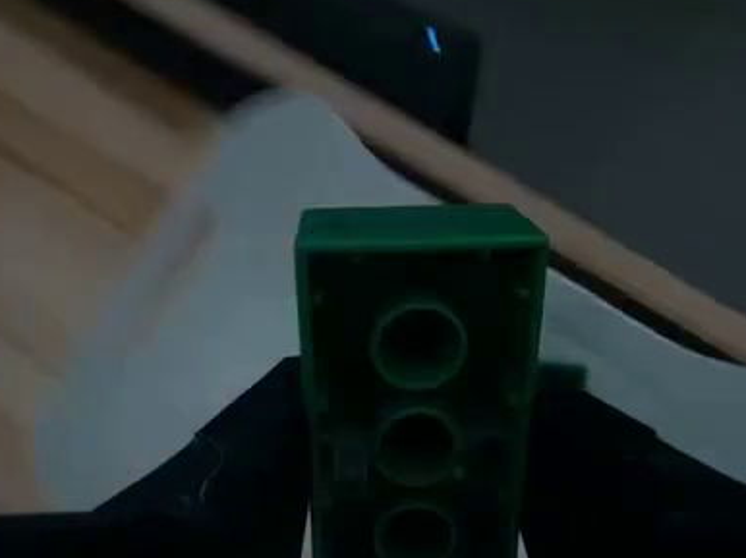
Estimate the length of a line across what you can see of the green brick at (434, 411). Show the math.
Real span ≈ 3.0 cm
Endpoints: (308, 413), (528, 410)
Apparent span = √((528 - 308)² + (413 - 410)²) = 220 px
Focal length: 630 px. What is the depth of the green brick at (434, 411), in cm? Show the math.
Distance = focal length × real span / apparent span = 630 × 3.0 / 220 = 8.6 cm
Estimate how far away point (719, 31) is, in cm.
90.4
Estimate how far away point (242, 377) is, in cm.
24.8
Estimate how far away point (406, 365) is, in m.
0.084
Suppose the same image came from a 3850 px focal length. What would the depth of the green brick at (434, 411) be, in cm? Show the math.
Distance = focal length × real span / apparent span = 3850 × 3.0 / 220 = 52.5 cm
